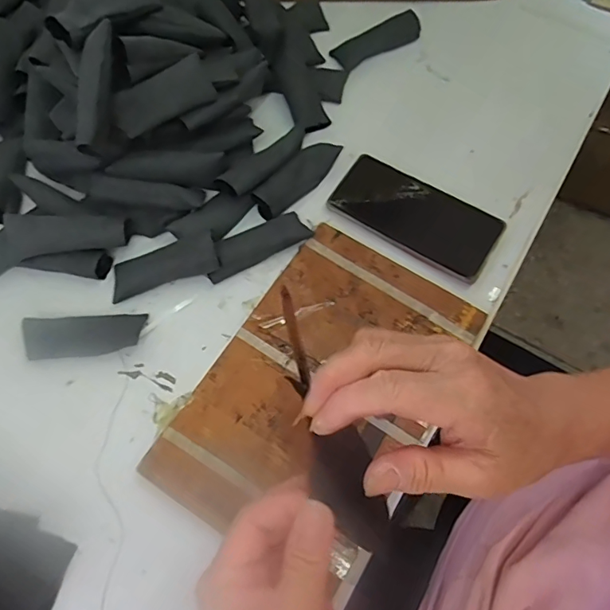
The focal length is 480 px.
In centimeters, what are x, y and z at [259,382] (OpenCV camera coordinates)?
(-3.9, 6.6, 40.2)

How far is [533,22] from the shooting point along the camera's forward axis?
0.58 m

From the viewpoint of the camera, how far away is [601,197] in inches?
47.72

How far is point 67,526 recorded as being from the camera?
0.37m

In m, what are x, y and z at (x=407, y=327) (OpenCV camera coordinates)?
(0.090, 0.020, 0.419)

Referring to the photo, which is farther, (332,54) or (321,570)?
(332,54)

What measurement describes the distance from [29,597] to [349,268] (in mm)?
361

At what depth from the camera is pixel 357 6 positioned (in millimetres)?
566

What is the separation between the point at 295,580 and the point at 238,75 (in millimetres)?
424

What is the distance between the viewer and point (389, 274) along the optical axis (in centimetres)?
43.7

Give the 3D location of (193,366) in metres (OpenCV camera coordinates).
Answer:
(-0.098, 0.054, 0.420)

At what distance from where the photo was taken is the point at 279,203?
0.46 metres

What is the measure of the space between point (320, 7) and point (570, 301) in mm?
978

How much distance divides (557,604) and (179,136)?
461mm

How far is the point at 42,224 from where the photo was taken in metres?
0.43

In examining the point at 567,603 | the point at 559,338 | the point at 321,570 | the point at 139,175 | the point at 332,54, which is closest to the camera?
the point at 321,570

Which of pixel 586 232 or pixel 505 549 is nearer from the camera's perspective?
pixel 505 549

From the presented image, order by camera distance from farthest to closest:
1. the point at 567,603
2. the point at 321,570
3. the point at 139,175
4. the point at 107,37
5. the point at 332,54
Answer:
the point at 332,54 → the point at 139,175 → the point at 107,37 → the point at 567,603 → the point at 321,570

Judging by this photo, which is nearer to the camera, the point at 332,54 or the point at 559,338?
the point at 332,54

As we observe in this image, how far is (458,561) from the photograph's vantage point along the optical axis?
0.36 meters

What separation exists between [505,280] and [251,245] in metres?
0.24

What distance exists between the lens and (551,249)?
4.140 ft

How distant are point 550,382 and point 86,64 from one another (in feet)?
1.38
